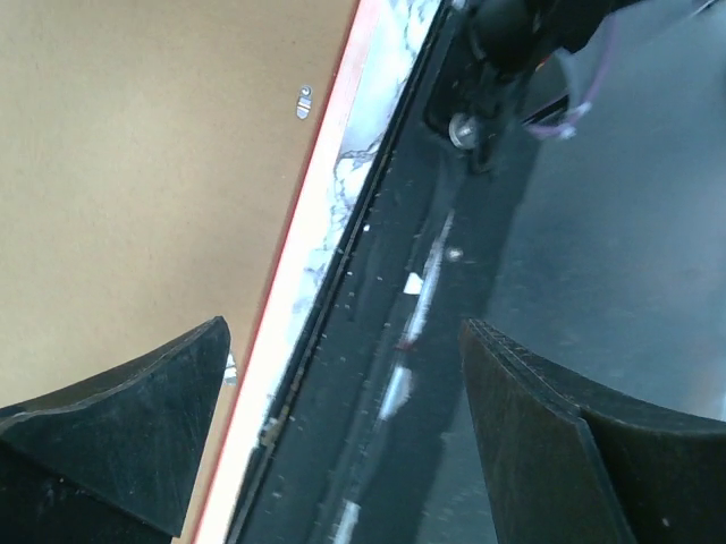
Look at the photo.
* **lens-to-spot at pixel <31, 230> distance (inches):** 8.6
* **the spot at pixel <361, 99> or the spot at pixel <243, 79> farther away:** spot at pixel <361, 99>
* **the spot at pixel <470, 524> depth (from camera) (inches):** 13.3
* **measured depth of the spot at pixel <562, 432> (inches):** 2.9
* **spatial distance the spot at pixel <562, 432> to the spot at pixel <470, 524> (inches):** 12.4
